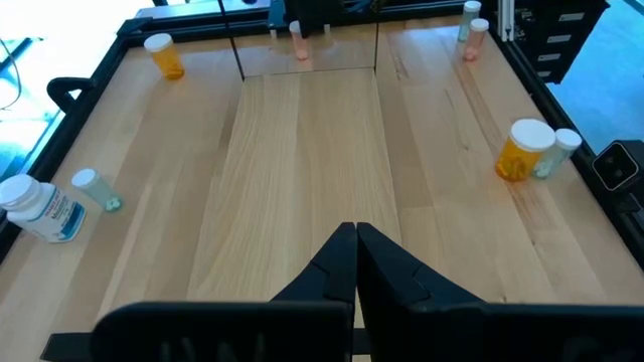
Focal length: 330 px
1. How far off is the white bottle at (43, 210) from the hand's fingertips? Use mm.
413 mm
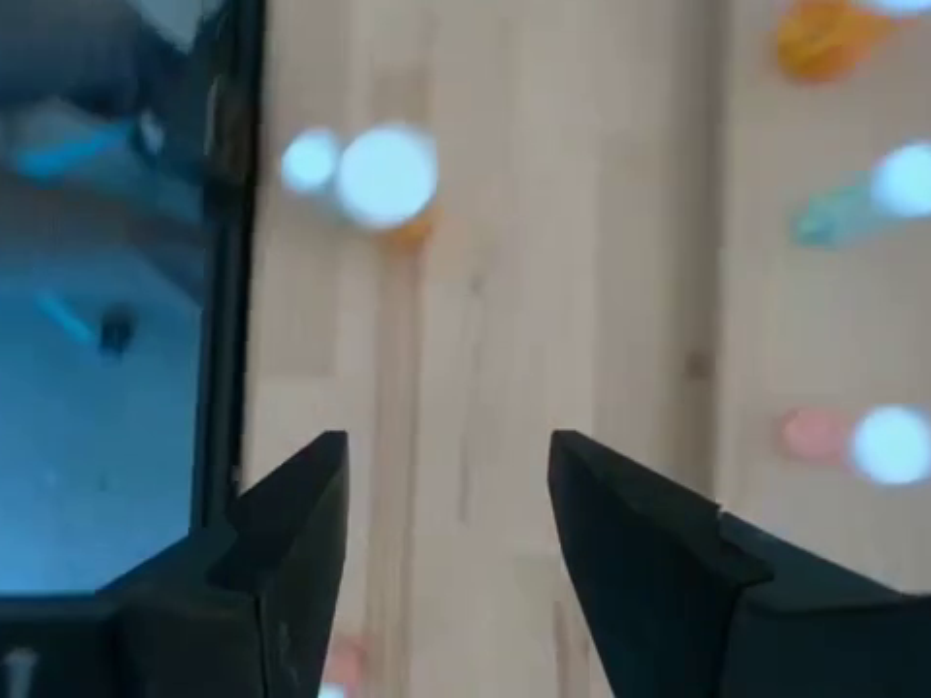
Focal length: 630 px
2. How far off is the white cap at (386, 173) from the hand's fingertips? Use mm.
203 mm
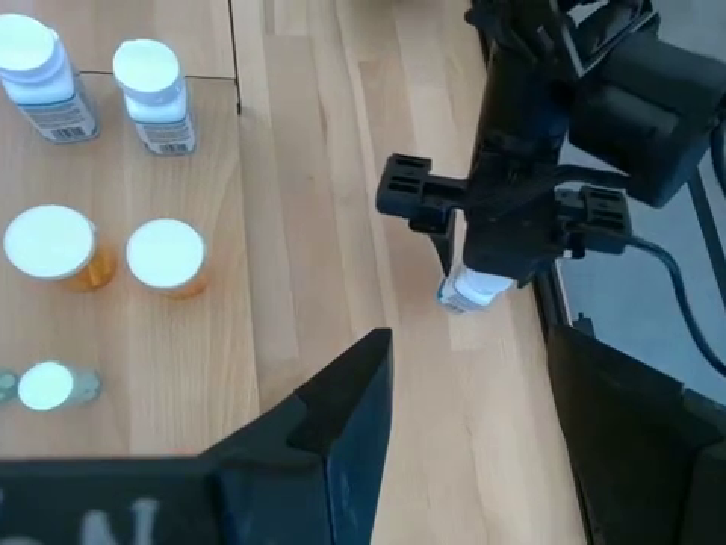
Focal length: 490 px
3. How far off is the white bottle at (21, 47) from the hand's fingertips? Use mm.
350 mm
